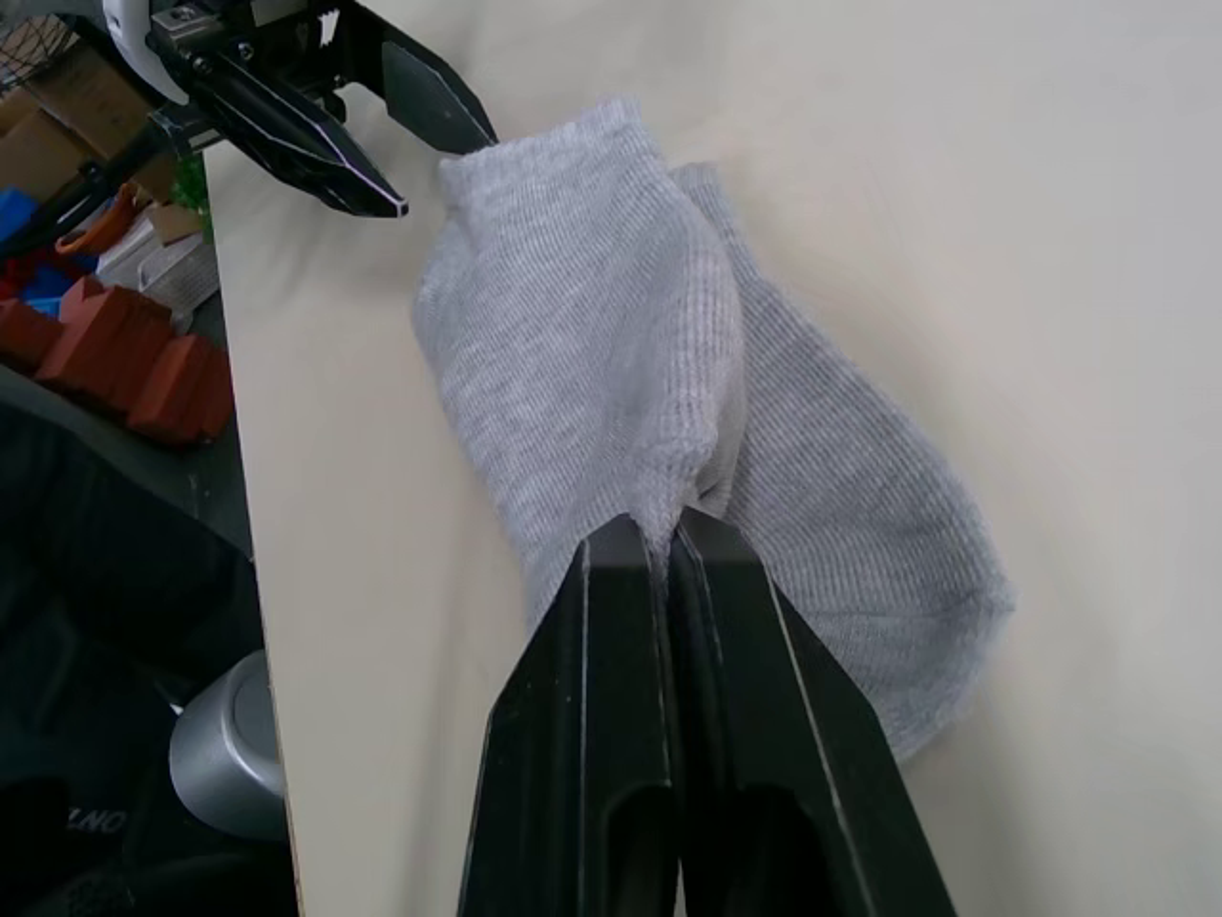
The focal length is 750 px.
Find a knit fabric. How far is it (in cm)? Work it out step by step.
Position in the image: (617, 354)
Opposite edges: (526, 579), (826, 340)
Size in pixels = √((826 - 526)² + (579 - 340)²) = 384 px
Real size ≈ 7.2 cm
Distance from the camera = focal length × real size / size in pixels = 750 × 7.2 / 384 = 14.1 cm
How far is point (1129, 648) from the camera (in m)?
0.108
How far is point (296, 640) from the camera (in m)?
0.197
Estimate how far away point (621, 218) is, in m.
0.163
